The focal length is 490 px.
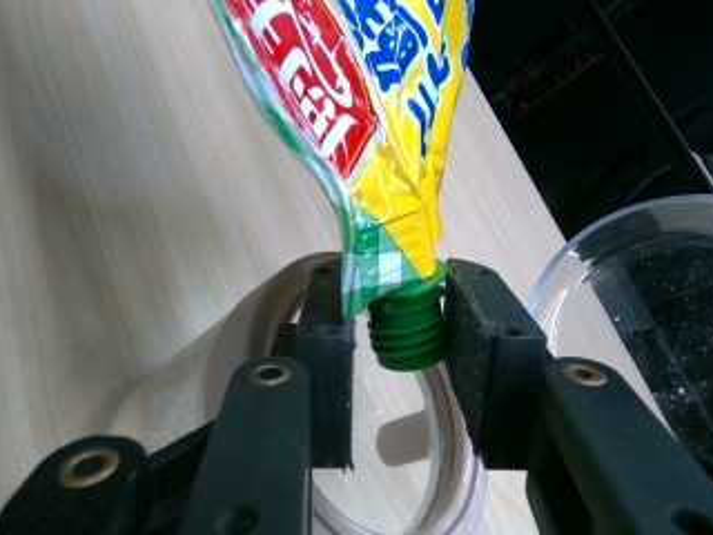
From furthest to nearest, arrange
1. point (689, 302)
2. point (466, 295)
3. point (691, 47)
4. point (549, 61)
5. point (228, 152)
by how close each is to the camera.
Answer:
1. point (549, 61)
2. point (691, 47)
3. point (228, 152)
4. point (689, 302)
5. point (466, 295)

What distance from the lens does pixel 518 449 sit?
0.081m

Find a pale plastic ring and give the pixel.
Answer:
(255, 324)

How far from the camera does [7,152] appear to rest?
18.1 cm

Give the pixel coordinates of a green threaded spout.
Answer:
(411, 328)

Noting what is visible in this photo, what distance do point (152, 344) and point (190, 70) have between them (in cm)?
16.3

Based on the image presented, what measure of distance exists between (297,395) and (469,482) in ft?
0.267

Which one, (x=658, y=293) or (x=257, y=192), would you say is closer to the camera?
(x=658, y=293)

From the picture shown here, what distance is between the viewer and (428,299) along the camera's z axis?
0.093 m

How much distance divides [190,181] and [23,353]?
0.108 m

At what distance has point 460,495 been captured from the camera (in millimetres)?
123

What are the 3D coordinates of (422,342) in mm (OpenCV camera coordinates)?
(13, 14, 94)

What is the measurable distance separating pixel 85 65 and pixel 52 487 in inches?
8.88

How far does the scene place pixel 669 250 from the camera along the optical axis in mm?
138

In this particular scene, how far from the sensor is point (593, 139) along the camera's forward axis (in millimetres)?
1788

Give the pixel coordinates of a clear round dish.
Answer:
(691, 324)

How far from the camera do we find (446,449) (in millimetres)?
135

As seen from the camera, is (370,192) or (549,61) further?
(549,61)

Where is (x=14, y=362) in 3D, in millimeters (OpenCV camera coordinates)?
(-108, 30, 152)

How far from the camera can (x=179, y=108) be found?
250 millimetres
